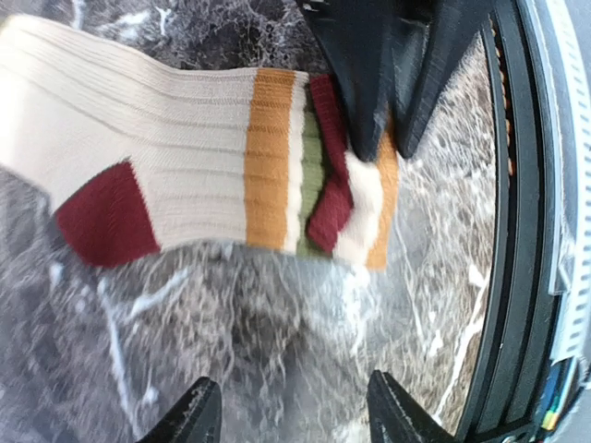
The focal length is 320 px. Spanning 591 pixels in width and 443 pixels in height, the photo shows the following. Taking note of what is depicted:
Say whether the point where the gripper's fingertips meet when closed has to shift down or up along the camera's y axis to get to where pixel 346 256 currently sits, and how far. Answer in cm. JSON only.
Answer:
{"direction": "up", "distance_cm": 4.1}

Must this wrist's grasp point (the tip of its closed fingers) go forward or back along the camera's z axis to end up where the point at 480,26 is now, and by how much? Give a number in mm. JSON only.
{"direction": "back", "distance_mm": 20}

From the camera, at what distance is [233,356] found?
0.129 metres

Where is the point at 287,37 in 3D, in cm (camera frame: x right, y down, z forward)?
(0.0, -8.6, 13.0)

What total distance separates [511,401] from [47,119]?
31.8cm

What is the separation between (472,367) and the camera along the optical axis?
0.482ft

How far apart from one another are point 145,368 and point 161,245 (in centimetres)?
5.8

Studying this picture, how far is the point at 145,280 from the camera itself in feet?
0.404

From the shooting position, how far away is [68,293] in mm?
118

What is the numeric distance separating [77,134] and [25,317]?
0.093 meters

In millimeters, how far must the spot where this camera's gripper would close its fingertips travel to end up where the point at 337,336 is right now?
47

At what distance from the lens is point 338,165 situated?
0.386 ft

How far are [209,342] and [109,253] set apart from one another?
56 millimetres

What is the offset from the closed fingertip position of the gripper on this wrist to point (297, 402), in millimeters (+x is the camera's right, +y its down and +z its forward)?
(2, 31, 41)

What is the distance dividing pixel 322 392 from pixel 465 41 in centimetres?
15.3

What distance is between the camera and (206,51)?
0.410ft

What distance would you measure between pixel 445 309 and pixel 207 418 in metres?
0.122

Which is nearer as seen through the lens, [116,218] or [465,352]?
[116,218]

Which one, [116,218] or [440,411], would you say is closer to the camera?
[116,218]

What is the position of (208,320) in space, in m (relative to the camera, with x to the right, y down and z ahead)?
(-0.034, 0.041, 0.127)

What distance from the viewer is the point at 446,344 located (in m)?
0.144

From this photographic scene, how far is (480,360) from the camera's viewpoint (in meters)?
0.148

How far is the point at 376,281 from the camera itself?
0.137m

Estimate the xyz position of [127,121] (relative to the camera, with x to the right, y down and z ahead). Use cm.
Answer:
(-6.9, -4.4, 12.1)
